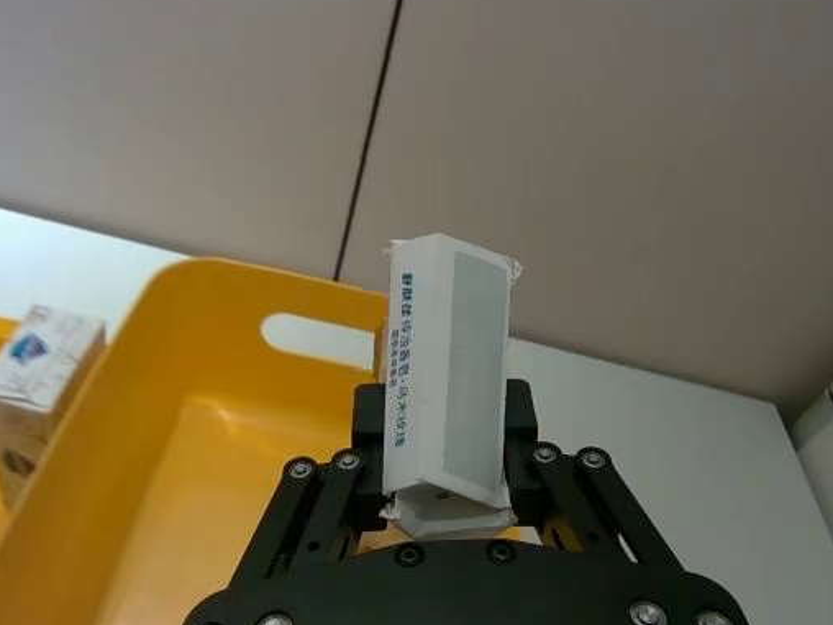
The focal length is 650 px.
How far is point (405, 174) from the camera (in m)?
0.46
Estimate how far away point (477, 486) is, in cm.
15.0
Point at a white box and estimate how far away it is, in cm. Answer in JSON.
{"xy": [448, 335], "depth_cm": 15.4}
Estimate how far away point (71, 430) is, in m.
0.27
